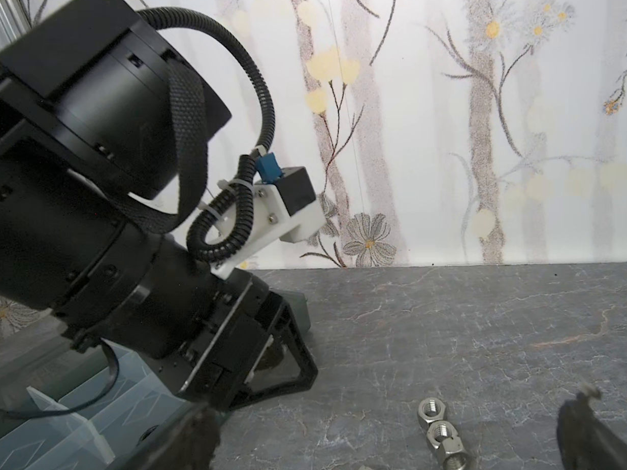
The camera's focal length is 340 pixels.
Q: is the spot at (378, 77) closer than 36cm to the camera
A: Nope.
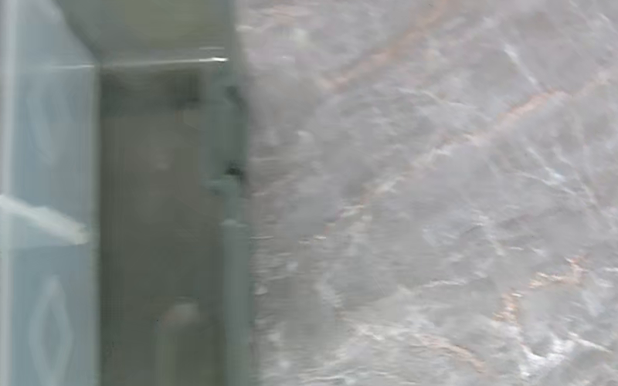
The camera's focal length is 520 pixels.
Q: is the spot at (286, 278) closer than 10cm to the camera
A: Nope.
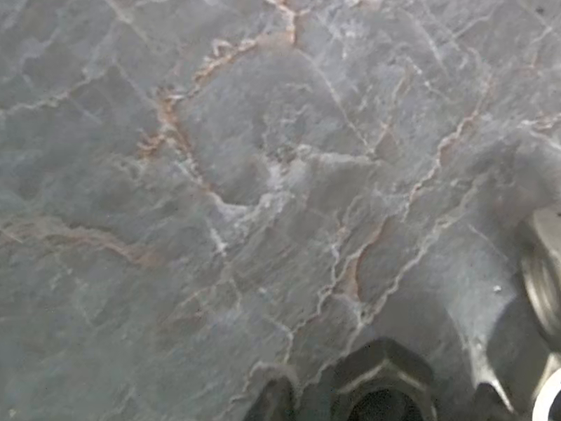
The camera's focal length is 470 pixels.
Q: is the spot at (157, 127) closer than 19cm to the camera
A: Yep.
